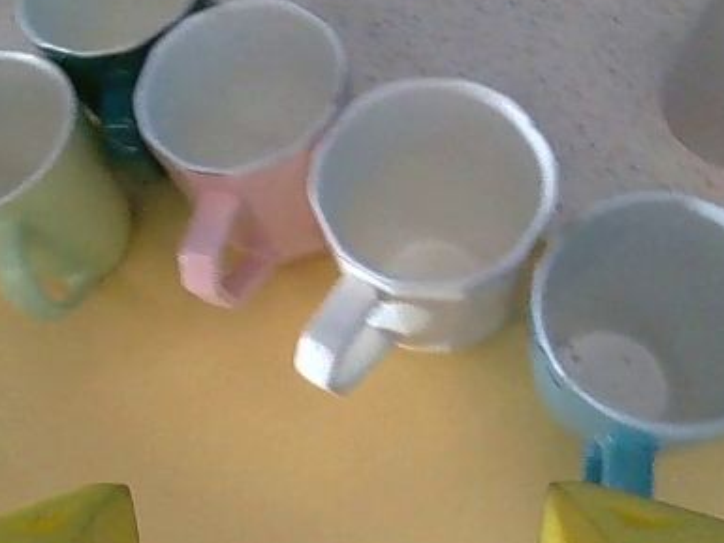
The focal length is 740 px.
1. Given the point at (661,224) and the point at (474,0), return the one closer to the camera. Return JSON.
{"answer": "point at (661,224)"}
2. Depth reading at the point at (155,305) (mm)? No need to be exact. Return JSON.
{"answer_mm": 366}
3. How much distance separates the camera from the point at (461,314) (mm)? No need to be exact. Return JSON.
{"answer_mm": 265}
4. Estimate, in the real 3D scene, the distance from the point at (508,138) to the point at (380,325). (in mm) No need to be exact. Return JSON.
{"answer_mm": 89}
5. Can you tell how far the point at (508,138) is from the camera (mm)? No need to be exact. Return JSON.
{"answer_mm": 267}
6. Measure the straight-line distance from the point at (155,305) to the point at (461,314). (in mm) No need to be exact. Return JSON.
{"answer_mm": 172}
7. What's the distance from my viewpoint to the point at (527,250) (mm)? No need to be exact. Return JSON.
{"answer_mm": 242}
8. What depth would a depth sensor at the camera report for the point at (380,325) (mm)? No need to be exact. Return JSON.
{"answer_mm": 298}
